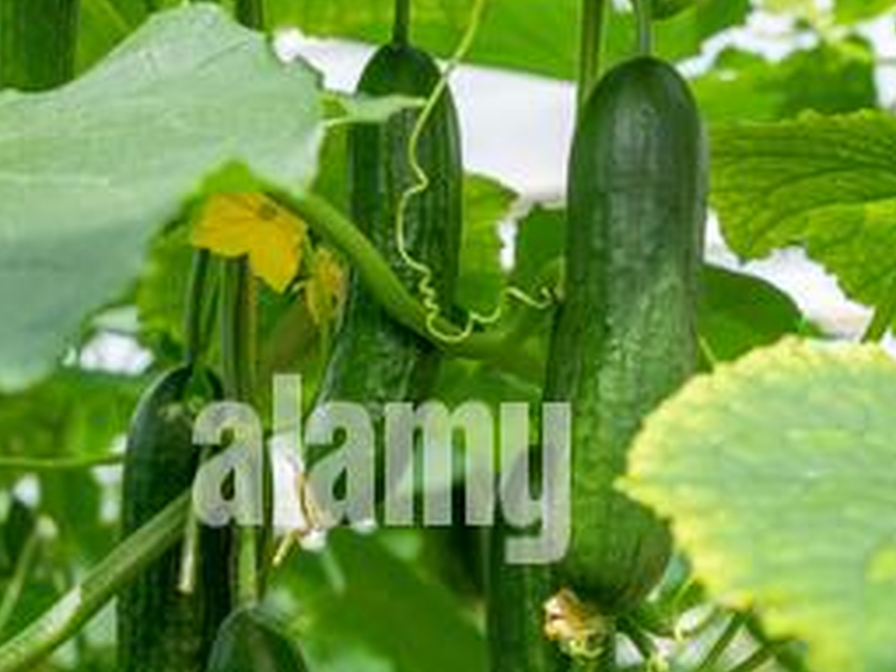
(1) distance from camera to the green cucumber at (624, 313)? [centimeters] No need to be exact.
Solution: 116 centimeters
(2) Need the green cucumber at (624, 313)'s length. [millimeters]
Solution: 153 millimeters
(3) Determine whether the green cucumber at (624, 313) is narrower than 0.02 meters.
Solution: no
